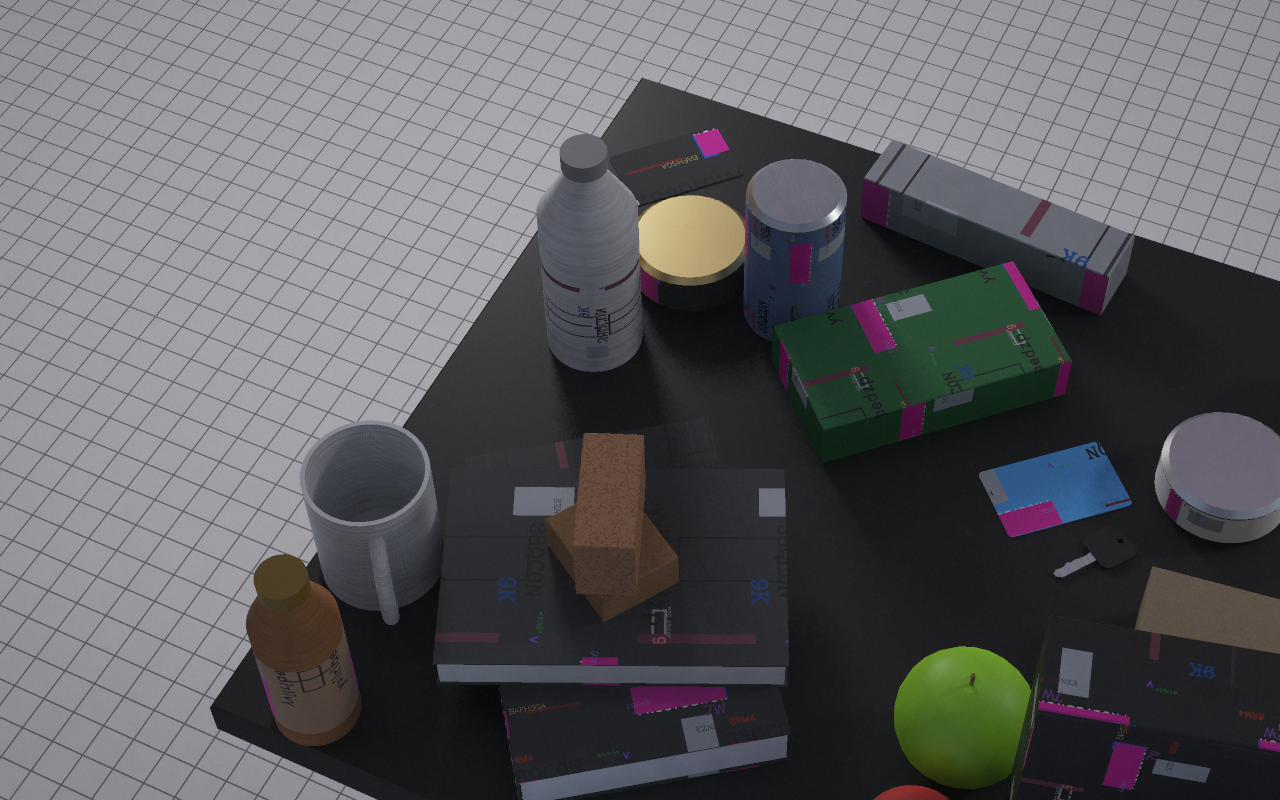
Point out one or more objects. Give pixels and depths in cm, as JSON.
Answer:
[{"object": "card", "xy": [676, 165], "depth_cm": 157.0}, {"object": "box", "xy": [609, 514], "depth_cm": 121.6}]

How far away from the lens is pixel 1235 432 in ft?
4.478

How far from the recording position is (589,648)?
1252 millimetres

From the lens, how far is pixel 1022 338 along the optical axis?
4.637 ft

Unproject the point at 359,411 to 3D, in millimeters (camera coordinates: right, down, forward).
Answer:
(-314, 13, 2377)

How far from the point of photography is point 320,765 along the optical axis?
1.289m

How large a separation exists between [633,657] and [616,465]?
0.374 feet

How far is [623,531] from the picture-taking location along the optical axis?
120.8 cm

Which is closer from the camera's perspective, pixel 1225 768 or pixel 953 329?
pixel 1225 768

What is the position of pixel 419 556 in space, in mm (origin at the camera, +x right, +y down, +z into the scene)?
(-136, 97, 1314)

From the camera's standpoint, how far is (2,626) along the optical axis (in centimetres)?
221.4

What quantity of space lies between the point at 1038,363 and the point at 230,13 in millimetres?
1674

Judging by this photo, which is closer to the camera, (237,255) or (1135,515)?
(1135,515)

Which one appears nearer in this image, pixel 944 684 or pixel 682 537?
pixel 944 684

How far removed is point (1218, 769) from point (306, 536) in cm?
137.7

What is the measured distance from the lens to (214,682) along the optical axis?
216.6cm

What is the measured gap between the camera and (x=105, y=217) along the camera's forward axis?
2.569 m

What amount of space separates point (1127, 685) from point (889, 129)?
5.393 feet
